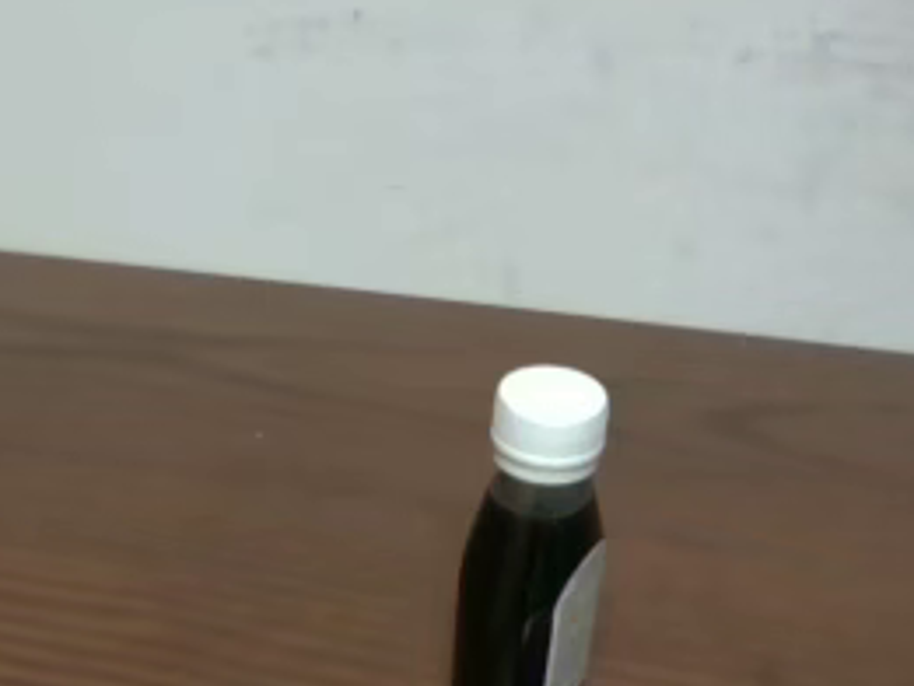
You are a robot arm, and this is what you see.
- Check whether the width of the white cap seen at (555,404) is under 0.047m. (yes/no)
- Yes.
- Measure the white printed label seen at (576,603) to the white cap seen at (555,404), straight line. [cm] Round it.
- Approximately 6cm.
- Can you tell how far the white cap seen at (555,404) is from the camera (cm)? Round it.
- Approximately 29cm.
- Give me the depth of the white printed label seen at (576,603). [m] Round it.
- Approximately 0.32m.
